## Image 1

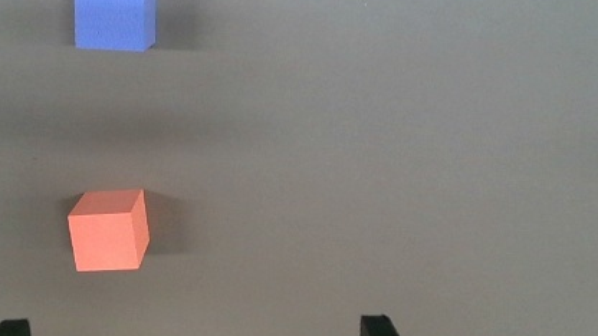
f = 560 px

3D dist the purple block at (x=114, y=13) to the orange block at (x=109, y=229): 20.3 cm
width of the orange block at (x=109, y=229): 7.8 cm
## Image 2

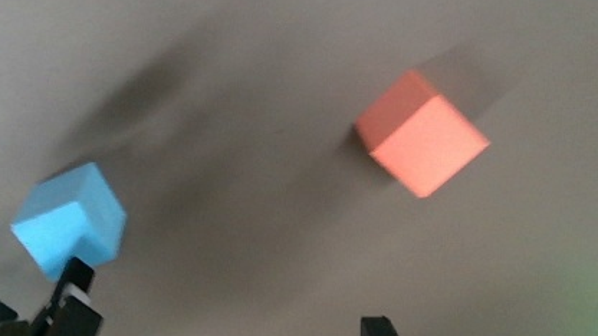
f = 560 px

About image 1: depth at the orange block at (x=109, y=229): 52.9 cm
